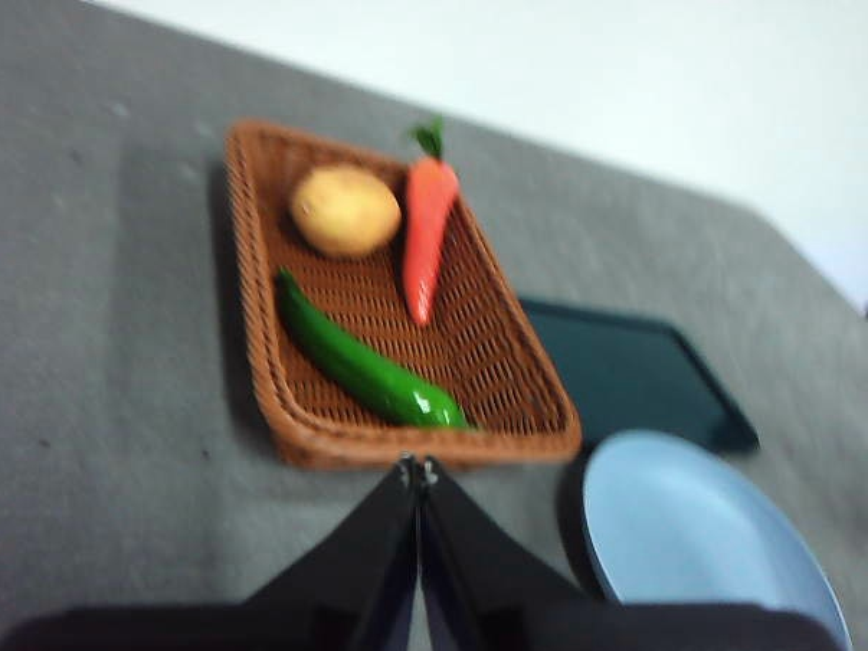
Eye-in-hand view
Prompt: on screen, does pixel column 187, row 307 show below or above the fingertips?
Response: Pixel column 187, row 307 appears above the fingertips in the picture.

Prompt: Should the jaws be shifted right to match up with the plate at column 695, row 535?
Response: yes

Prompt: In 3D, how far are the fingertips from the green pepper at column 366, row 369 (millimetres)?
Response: About 246 millimetres straight-line.

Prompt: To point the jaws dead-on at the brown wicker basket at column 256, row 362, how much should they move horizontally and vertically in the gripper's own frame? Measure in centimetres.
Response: The in-plane displacement from the gripper axis to the brown wicker basket at column 256, row 362 amounts to 7.7 centimetres to the left and 4.5 centimetres down.

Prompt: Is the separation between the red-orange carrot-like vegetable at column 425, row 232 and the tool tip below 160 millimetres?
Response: no

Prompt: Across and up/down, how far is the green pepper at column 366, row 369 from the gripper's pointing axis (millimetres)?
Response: Aligning the claw with the green pepper at column 366, row 369 in the tool frame takes 30 millimetres to the left and 72 millimetres down.

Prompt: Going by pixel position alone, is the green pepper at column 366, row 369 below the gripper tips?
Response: No.

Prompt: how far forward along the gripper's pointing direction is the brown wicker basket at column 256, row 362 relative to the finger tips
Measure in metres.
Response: 0.177 metres from the fingertips.

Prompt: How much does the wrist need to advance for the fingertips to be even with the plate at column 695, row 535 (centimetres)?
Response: 27.2 centimetres forward.

